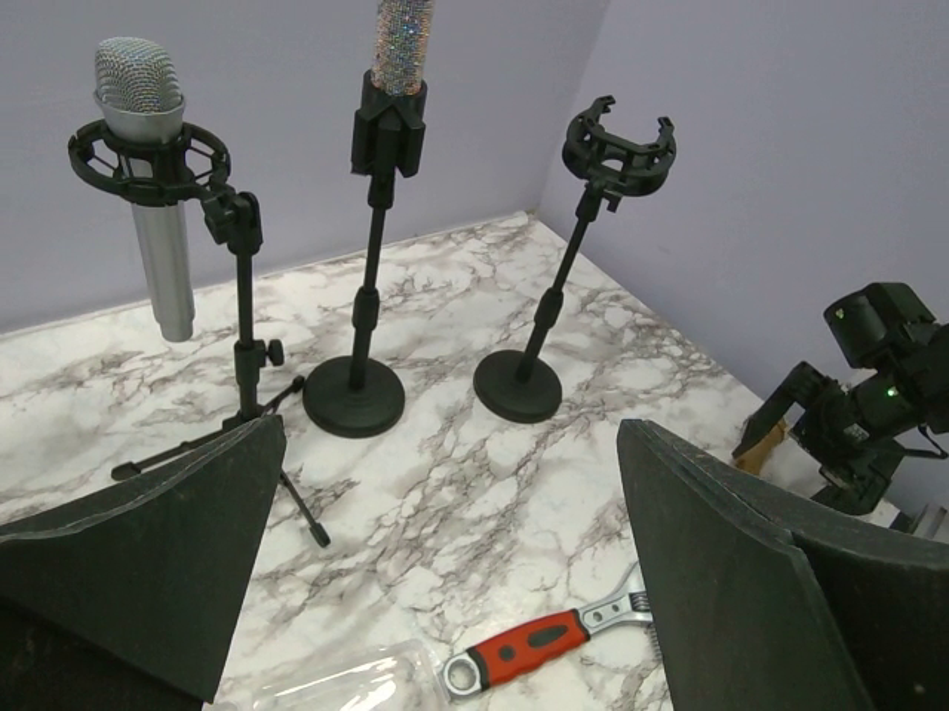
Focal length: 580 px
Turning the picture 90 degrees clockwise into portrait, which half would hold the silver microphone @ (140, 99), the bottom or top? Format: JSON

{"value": "top"}

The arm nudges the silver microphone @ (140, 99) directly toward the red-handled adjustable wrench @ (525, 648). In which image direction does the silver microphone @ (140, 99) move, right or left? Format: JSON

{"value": "right"}

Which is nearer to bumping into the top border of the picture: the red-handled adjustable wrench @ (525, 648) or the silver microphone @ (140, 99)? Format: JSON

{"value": "the silver microphone"}

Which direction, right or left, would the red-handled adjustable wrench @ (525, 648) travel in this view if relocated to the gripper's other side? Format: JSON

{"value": "left"}

